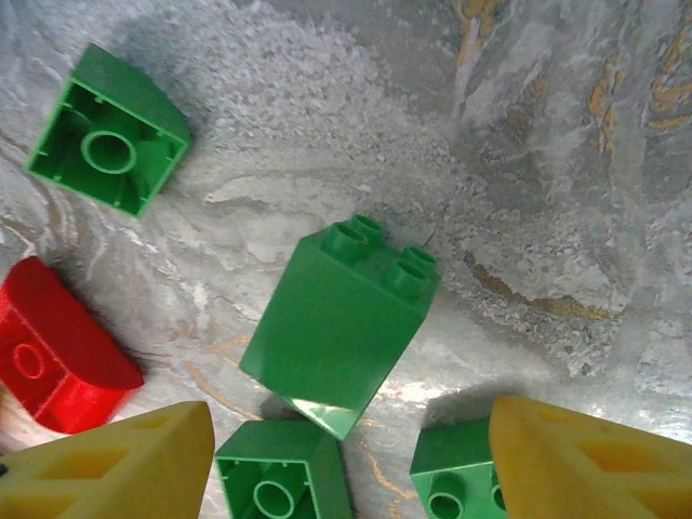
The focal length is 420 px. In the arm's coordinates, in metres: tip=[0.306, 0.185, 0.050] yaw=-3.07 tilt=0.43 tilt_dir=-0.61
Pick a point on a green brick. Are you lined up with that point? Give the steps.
Green brick: pixel (341, 320)
Going straight down, the gripper lands at: (355, 415)
Offset right in the picture ≈ -0.002 m
Offset up in the picture ≈ 0.022 m
Picture right, in the arm's axes = (cos(yaw), sin(yaw)) = (cos(-3.07), sin(-3.07)) = (-0.997, -0.072)
Picture up, in the arm's axes = (-sin(yaw), cos(yaw)) = (0.072, -0.997)
Move = offset right × picture right + offset up × picture up = -0.002 × (-0.997, -0.072) + 0.022 × (0.072, -0.997) = (0.004, -0.022) m
Target = tip + move = (0.306, 0.185) + (0.004, -0.022) = (0.310, 0.163) m
Length of the move = √(0.004² + (-0.022)²) = 0.022 m
Lined up (within 0.02 m)? 0.022 ≥ 0.02, so no
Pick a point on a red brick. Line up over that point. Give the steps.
Red brick: pixel (60, 346)
Going straight down, the gripper lands at: (355, 415)
Offset right in the picture ≈ -0.107 m
Offset up in the picture ≈ 0.001 m
Picture right, in the arm's axes = (cos(yaw), sin(yaw)) = (cos(-3.07), sin(-3.07)) = (-0.997, -0.072)
Picture up, in the arm's axes = (-sin(yaw), cos(yaw)) = (0.072, -0.997)
Move = offset right × picture right + offset up × picture up = -0.107 × (-0.997, -0.072) + 0.001 × (0.072, -0.997) = (0.107, 0.007) m
Target = tip + move = (0.306, 0.185) + (0.107, 0.007) = (0.413, 0.192) m
Length of the move = √(0.107² + 0.007²) = 0.107 m
Lined up already (within 0.02 m)? 0.107 ≥ 0.02, so no
